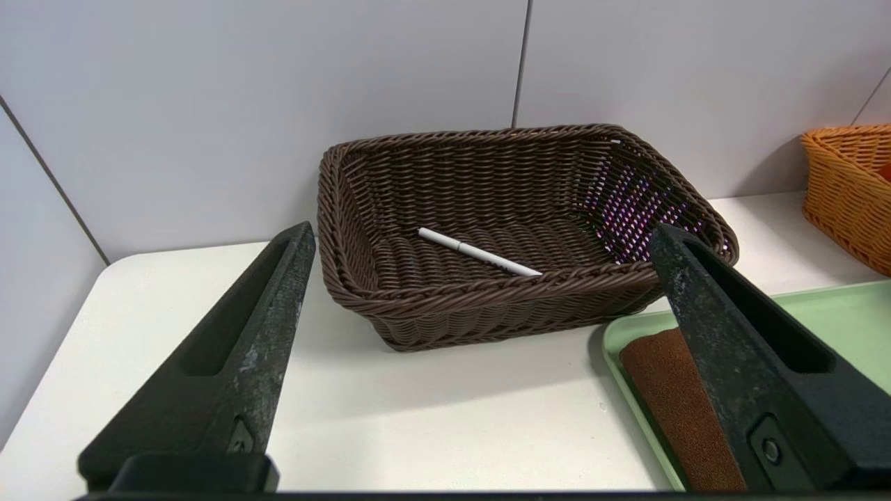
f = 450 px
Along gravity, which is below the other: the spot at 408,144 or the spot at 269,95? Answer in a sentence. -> It's the spot at 408,144.
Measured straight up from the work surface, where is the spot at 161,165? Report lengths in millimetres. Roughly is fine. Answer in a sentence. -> It's 98 mm up.
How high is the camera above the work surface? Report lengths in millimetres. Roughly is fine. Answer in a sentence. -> The camera is at 304 mm.
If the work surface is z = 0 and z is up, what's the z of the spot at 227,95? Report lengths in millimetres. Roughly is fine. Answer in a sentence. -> Its height is 157 mm.
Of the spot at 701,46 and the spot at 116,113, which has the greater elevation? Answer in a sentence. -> The spot at 701,46 is higher.
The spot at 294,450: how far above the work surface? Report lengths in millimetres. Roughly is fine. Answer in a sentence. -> It's 0 mm up.
